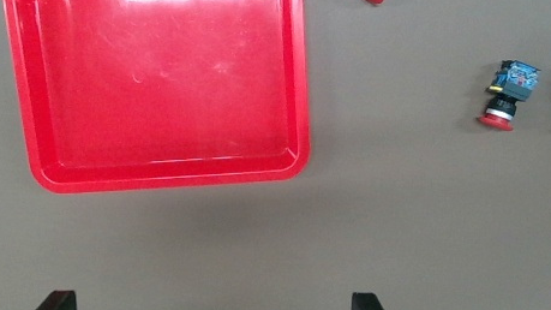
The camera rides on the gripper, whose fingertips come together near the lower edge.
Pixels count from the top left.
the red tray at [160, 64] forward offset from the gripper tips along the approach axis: 39.5 cm
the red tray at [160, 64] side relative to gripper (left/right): left
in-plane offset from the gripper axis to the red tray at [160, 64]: left by 9.0 cm, up by 10.1 cm
